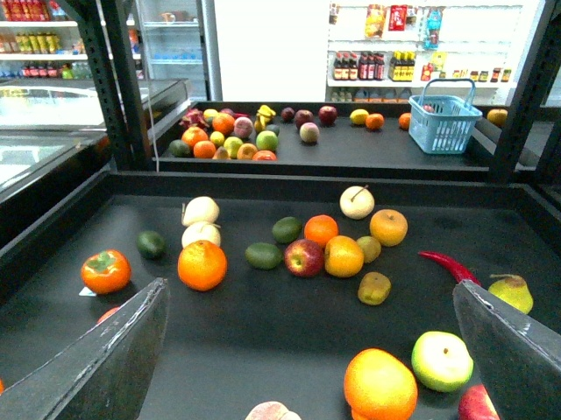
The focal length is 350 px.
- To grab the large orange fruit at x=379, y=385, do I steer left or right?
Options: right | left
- right
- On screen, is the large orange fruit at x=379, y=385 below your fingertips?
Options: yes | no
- yes
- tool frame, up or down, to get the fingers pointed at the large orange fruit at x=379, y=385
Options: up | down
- down
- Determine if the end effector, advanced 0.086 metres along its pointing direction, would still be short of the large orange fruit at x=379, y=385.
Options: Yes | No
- Yes
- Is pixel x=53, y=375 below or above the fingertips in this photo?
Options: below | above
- below
